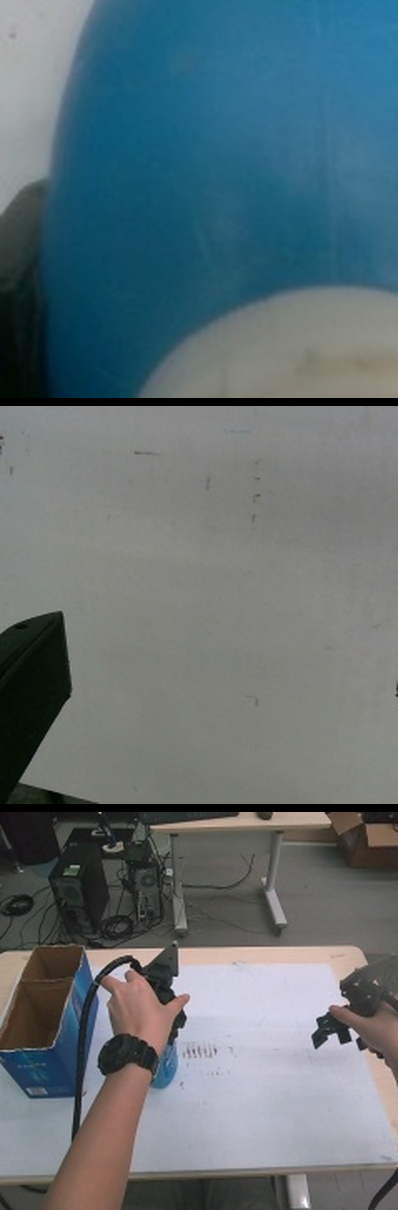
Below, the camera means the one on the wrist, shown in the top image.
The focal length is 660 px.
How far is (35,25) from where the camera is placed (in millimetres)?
211

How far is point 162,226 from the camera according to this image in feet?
0.240

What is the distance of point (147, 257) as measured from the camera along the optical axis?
0.074m

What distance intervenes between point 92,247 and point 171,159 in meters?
0.014

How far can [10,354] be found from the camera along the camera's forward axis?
0.074 meters

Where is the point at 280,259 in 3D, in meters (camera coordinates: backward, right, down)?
(-0.069, 0.009, 0.006)

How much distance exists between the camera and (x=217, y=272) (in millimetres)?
71

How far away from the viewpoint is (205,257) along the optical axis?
0.071m

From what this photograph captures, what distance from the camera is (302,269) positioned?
6.9cm

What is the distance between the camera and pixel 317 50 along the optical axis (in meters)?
0.074

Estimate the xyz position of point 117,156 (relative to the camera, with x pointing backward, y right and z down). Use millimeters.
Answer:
(-77, -10, -5)

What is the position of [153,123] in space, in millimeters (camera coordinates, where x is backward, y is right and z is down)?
(-75, -5, -9)

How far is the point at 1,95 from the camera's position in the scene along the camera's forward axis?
21.8 cm
